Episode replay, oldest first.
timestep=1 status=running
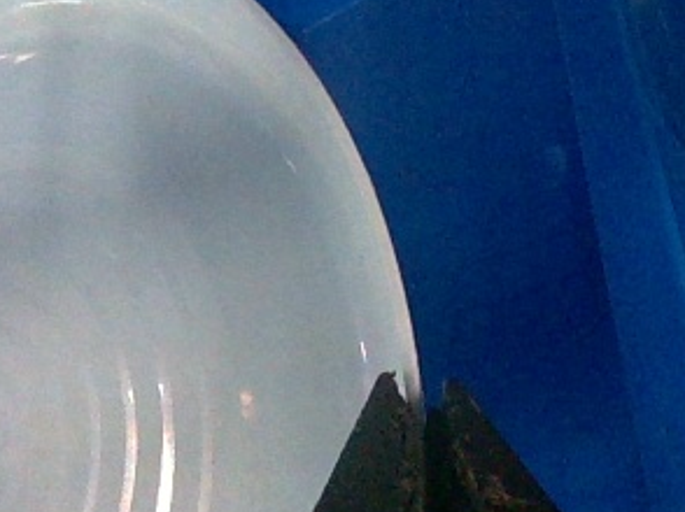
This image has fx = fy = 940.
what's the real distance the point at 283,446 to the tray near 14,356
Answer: 6.0 cm
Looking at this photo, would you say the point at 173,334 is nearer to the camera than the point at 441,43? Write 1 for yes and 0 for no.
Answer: 1
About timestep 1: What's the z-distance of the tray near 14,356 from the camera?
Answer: 16.4 cm
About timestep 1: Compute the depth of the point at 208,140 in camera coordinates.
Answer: 14.5 cm
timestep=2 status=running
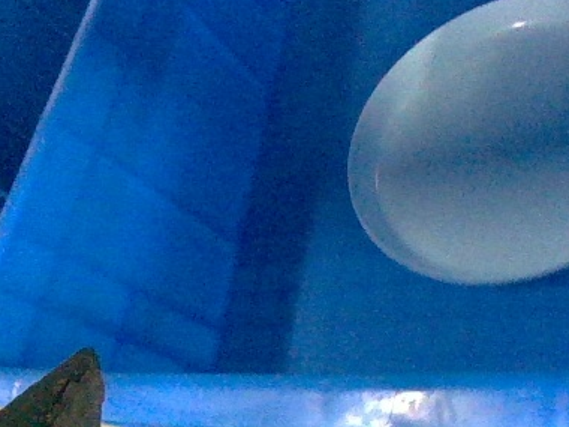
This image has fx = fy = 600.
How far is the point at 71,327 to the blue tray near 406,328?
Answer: 18.2 cm
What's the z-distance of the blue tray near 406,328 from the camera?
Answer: 33.7 cm
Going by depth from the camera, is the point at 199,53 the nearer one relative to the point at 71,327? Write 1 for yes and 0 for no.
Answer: 0
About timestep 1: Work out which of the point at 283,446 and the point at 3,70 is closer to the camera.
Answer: The point at 283,446
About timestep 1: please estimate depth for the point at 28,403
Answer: 16.0 cm
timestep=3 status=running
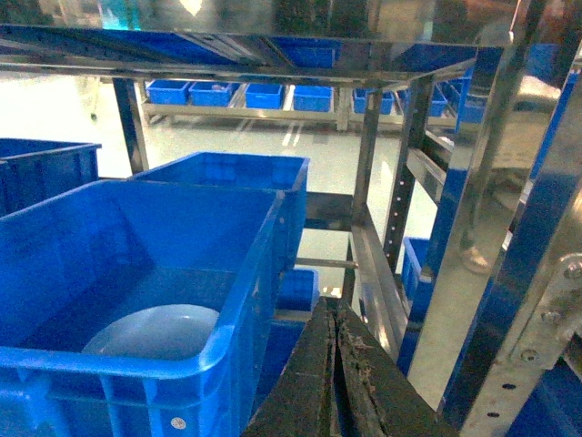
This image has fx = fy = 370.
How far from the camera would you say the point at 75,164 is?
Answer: 101.1 cm
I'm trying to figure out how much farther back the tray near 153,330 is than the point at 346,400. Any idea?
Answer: 42.7 cm
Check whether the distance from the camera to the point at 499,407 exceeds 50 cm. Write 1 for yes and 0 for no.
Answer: 0
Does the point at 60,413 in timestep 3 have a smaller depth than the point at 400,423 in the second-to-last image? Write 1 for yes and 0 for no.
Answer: 0
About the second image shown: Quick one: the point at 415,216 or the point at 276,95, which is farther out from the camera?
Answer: The point at 276,95
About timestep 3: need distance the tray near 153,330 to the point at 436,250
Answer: 40.8 cm
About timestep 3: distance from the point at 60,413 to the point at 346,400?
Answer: 23.9 cm
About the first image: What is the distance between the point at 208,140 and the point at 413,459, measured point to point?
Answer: 7.5 cm
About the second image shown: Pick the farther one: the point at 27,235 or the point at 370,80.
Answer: The point at 370,80
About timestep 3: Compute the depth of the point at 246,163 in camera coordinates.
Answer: 108.0 cm
